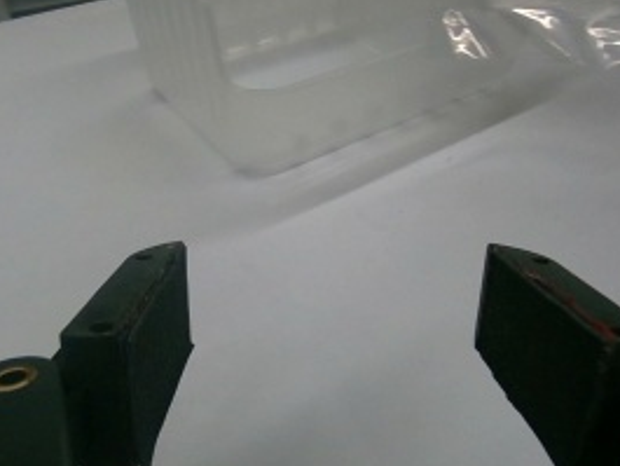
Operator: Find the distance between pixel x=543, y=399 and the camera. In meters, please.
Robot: Close to 0.083 m.
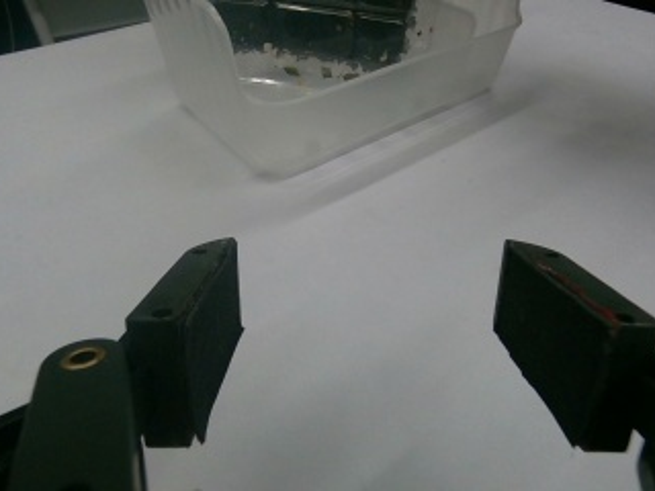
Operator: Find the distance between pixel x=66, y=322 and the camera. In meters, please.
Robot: Close to 0.188 m.
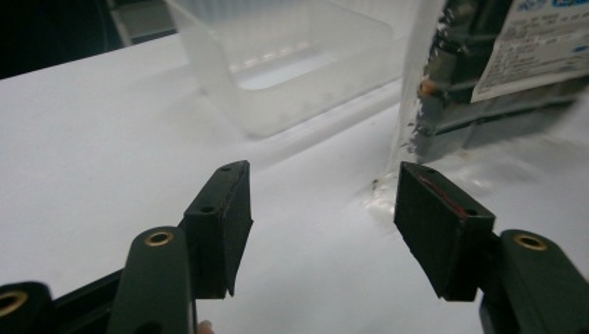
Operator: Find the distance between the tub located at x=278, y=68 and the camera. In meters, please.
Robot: Close to 0.351 m.
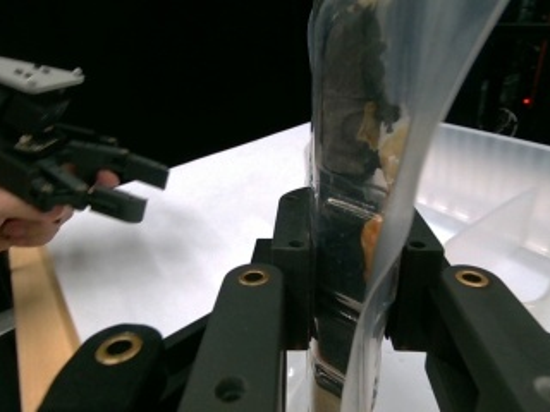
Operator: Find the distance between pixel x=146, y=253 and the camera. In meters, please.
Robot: Close to 0.397 m.
